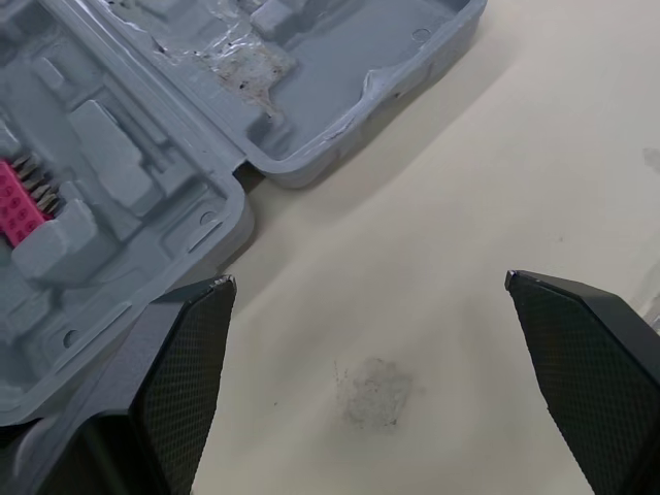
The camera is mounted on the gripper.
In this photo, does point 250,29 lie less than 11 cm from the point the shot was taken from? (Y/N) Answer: N
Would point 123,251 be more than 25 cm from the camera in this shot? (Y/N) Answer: N
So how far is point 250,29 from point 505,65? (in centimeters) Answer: 11.7 cm
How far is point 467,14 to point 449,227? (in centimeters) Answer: 8.2 cm
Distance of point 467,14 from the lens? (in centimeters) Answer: 15.3 cm
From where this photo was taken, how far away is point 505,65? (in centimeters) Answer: 16.9 cm
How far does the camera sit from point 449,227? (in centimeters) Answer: 15.1 cm
